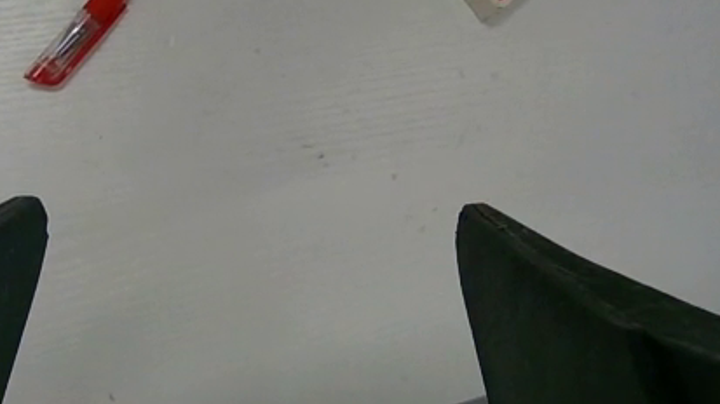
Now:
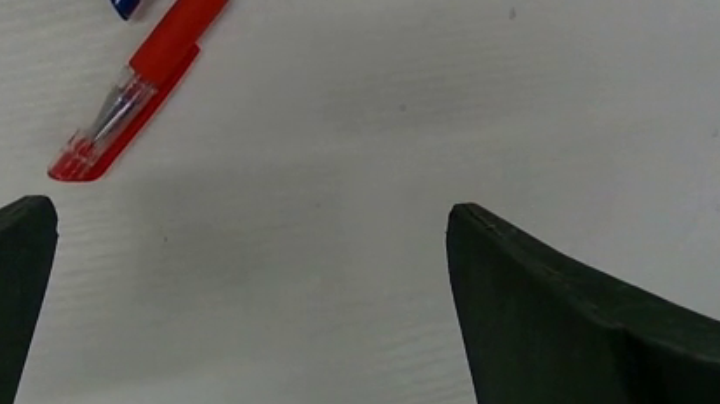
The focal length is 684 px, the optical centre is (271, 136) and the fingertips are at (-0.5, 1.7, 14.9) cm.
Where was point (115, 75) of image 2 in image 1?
[73, 17]
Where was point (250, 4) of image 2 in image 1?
out of view
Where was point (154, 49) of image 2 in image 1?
[99, 0]
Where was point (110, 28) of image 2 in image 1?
out of view
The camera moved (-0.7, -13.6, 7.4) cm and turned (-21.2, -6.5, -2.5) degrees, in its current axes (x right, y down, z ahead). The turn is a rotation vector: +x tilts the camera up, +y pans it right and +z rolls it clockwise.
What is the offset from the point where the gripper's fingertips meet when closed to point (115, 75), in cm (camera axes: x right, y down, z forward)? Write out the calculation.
In image 1: (73, 17)
Lens distortion: small
Without the rotation = (73, 17) rotated by (21.2, 6.5, 2.5) degrees = (145, -277)
Parallax in y = -277 - 75 = -352 px
Pixels from centre = -277 - 136 = -413 px
Depth = (focal length * move down - pixels from centre * move ahead) / parallax = (684 * (-13.6) - (-413) * 7.4) / (-352) = (-9302.4 - (-3056.2)) / (-352) = -6246.2 / (-352) = 17.7 cm
Right of the camera = (x - centre x) * depth / focal length = (115 - 271) * 17.7 / 684 = -4.0 cm
Down from the camera = (y - centre y) * depth / focal length = (75 - 136) * 17.7 / 684 = -1.6 cm
From the fingertips = (right, down, depth) - fingertips = (-4.0, -1.6, 17.7) - (-0.5, 1.7, 14.9) = (-3.5, -3.3, 2.8) cm
Between the fingers? no
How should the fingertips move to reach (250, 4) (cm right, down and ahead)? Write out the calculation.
In image 1: out of view, so can't triangulate
Depth ≈ 17.8 cm
Right of the camera = (x - centre x) * depth / focal length = (250 - 271) * 17.8 / 684 = -0.5 cm
Down from the camera = (y - centre y) * depth / focal length = (4 - 136) * 17.8 / 684 = -3.4 cm
From the fingertips = (right, down, depth) - fingertips = (-0.5, -3.4, 17.8) - (-0.5, 1.7, 14.9) = (0.0, -5.1, 2.9) cm
Between the fingers? no
